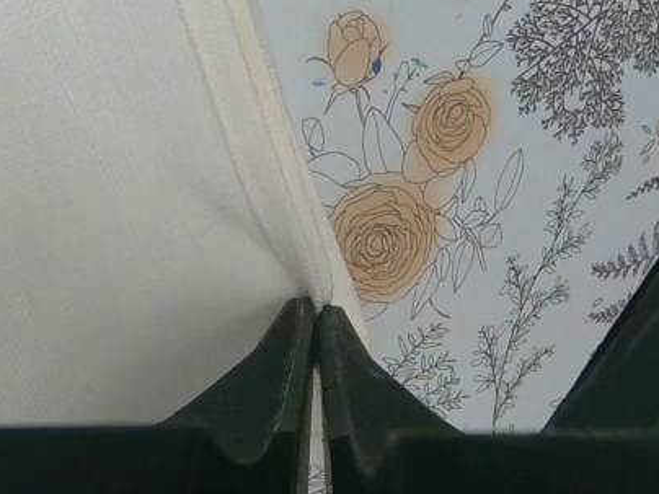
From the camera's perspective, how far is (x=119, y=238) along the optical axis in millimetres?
152

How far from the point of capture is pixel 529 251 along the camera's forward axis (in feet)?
0.723

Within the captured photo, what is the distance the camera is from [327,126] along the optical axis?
0.574 ft

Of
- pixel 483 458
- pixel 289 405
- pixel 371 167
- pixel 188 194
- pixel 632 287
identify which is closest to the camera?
pixel 483 458

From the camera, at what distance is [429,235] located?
0.201m

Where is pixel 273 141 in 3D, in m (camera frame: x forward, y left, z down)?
(0.156, 0.014, -0.026)

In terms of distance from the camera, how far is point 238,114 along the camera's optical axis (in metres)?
0.151

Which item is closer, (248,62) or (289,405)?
(289,405)

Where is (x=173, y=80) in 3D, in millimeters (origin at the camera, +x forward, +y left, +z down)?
(146, 36, -38)

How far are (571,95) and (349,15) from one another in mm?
83

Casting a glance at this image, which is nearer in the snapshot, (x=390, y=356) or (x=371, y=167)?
(x=371, y=167)

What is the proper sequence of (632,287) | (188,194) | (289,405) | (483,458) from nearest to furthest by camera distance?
1. (483,458)
2. (289,405)
3. (188,194)
4. (632,287)

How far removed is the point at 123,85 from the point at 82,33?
0.045 ft

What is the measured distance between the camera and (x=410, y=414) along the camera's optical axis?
83 mm

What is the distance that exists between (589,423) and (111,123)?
224 millimetres

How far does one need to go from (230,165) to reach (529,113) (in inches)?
4.00

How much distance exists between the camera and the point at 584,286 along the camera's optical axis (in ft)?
0.778

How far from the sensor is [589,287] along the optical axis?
0.783ft

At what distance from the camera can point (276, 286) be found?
0.533 feet

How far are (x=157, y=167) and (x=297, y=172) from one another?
0.113 ft

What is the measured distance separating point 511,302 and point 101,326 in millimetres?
138

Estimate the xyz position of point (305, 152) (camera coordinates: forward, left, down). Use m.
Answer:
(0.175, 0.006, -0.026)

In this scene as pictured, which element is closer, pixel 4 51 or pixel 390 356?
pixel 4 51
